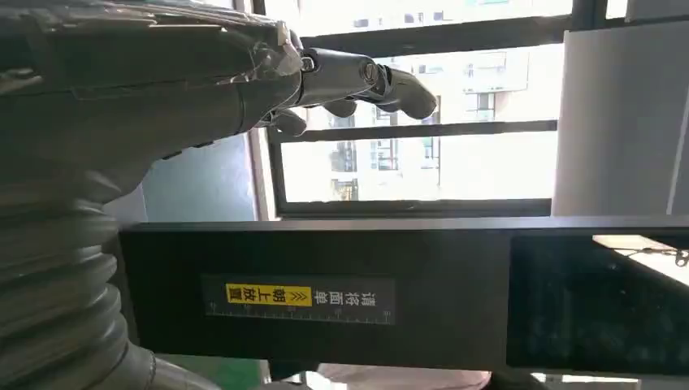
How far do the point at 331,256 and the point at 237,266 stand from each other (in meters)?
0.097

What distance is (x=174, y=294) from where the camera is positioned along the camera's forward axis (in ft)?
1.180

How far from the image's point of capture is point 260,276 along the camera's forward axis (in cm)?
33.6

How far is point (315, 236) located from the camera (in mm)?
318

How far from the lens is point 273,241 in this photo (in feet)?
1.076

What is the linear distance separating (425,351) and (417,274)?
0.070 m

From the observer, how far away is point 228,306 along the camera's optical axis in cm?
34.8

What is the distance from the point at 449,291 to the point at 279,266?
0.156 metres

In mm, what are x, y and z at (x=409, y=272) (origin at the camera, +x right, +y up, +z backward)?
(49, -62, -301)

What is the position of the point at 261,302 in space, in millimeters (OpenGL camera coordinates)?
(-88, -99, -338)

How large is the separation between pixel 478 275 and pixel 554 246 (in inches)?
2.46

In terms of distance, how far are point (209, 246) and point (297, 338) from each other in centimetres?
12.4

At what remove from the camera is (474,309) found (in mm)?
293

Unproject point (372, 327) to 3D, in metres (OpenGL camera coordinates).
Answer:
(0.019, -0.114, -0.315)

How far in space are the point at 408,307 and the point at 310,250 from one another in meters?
0.100

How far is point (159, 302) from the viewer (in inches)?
14.35

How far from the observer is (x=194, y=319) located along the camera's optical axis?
358 mm

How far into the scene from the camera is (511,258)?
0.282 meters
